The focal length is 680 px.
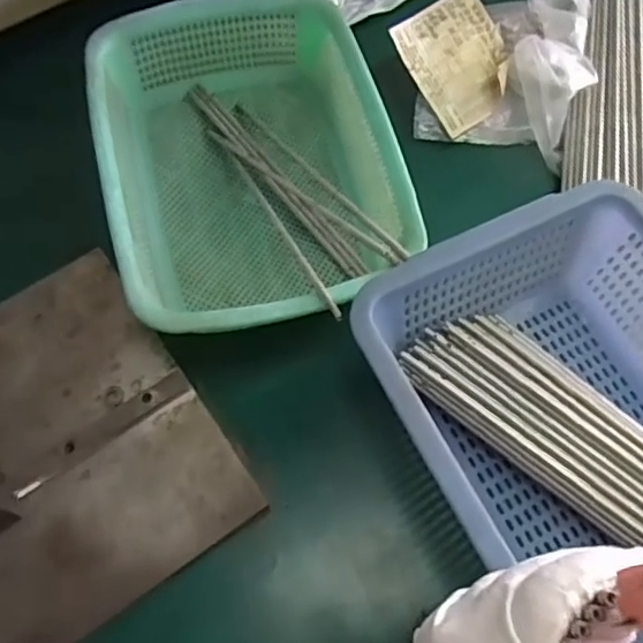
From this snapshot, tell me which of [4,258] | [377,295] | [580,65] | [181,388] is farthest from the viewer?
[4,258]

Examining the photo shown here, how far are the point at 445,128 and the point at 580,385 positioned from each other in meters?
0.251

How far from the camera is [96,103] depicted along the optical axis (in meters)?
0.523

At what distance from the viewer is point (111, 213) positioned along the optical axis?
1.598 feet

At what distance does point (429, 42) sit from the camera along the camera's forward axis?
58.3cm

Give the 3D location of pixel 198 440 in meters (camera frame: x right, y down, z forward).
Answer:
(-0.085, 0.083, 0.477)

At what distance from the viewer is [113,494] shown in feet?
1.497

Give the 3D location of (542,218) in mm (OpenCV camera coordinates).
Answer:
(154, -72, 473)

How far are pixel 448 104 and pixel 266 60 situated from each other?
167mm

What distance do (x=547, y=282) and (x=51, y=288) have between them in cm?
38.4

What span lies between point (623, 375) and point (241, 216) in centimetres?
32.8

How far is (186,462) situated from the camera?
0.470 metres

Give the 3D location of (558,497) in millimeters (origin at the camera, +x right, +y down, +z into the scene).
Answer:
(161, 119, 463)

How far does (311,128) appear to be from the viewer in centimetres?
59.7

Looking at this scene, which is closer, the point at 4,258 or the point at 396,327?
the point at 396,327

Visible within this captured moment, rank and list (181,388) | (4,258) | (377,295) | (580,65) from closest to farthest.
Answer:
1. (377,295)
2. (181,388)
3. (580,65)
4. (4,258)

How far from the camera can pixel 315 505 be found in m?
0.484

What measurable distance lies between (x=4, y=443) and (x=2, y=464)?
1.6 centimetres

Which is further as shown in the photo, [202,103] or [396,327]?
[202,103]

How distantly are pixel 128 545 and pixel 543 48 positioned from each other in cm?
49.0

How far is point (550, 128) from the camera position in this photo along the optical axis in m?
0.569

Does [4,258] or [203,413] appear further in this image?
[4,258]

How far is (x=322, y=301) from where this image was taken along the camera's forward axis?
1.506 feet
